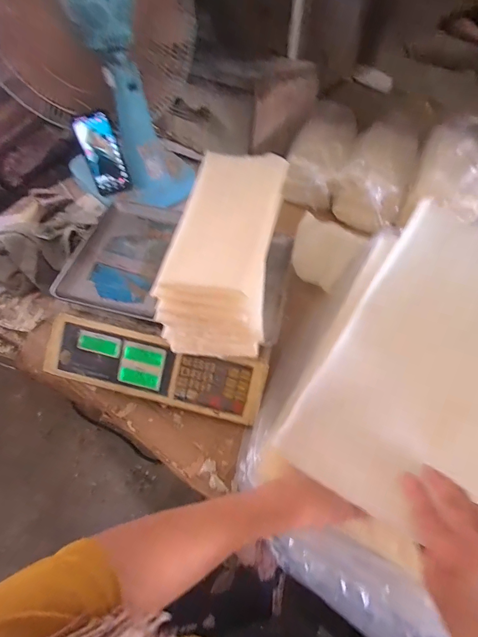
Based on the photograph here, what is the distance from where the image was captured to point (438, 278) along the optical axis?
508 millimetres

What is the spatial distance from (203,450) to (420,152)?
0.767 metres

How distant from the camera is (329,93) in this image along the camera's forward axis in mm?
1240

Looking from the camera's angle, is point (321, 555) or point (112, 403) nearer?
point (321, 555)

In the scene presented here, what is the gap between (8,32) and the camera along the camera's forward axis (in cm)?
67.7

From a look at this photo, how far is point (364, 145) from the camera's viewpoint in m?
0.813

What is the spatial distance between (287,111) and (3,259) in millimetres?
680

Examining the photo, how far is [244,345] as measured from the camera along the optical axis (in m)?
0.453

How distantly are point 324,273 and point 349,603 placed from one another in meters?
0.496

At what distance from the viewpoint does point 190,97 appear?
0.851 metres

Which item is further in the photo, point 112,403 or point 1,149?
point 1,149

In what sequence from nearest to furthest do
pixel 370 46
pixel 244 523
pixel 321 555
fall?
pixel 244 523 → pixel 321 555 → pixel 370 46

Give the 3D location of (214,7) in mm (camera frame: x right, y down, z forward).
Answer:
(-95, -1194, 1367)

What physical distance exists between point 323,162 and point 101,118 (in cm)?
47.0

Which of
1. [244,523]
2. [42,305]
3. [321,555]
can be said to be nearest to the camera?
[244,523]

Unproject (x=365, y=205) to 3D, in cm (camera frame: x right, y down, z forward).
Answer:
(26.2, -23.5, 74.1)

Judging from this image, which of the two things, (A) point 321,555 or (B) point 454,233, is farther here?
(B) point 454,233

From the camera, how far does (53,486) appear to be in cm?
92.7

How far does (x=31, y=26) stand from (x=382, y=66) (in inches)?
39.60

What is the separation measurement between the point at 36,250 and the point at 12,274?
62mm

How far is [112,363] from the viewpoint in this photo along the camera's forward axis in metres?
0.544

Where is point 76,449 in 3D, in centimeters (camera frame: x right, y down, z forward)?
(-44.9, 36.2, 98.4)

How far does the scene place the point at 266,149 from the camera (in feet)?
2.766
